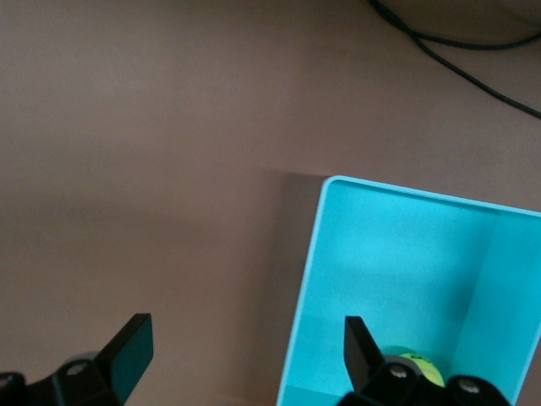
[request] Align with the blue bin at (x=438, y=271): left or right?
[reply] right
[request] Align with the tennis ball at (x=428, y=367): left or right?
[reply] right
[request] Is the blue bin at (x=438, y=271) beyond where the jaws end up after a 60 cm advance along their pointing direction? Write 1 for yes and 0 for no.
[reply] 0
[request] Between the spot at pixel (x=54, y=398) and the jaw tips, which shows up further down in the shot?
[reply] the spot at pixel (x=54, y=398)
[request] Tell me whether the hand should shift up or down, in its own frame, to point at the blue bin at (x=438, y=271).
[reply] down
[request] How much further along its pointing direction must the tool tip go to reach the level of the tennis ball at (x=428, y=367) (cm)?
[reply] 21.9
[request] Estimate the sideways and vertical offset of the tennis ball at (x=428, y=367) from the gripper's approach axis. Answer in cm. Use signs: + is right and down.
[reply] 20.7, 16.9
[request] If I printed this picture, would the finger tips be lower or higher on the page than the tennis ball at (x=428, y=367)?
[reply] higher
